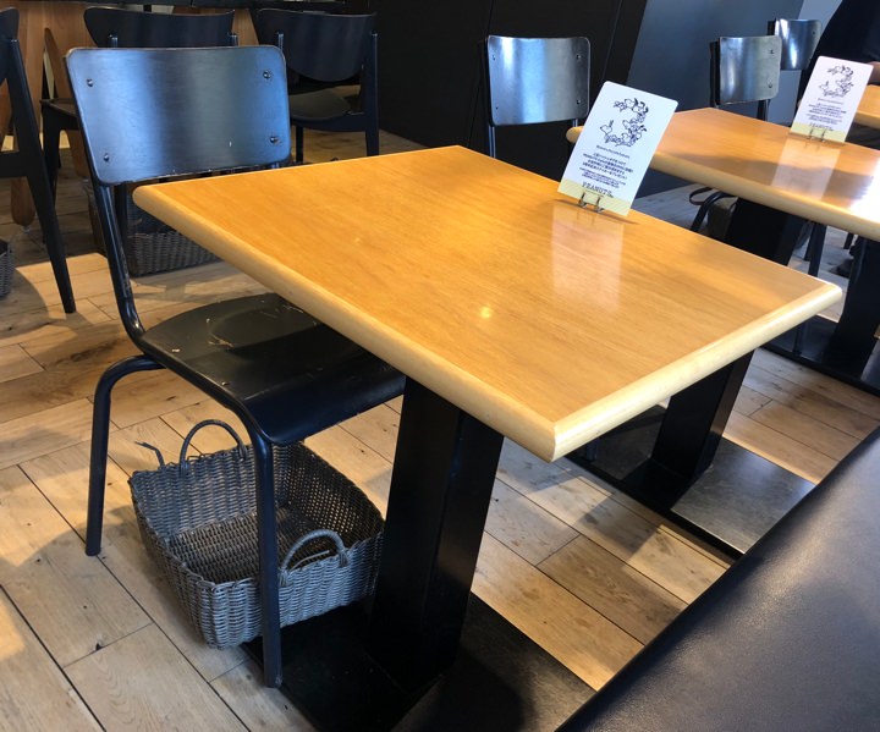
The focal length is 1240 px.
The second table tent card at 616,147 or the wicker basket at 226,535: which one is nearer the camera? The second table tent card.
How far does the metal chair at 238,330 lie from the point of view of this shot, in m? Around 1.913 meters.
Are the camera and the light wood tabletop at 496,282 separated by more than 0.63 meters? Yes.
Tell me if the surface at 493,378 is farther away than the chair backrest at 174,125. No.
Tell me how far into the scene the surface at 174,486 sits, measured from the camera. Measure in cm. Around 199.4 centimeters.
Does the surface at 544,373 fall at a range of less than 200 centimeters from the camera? Yes.
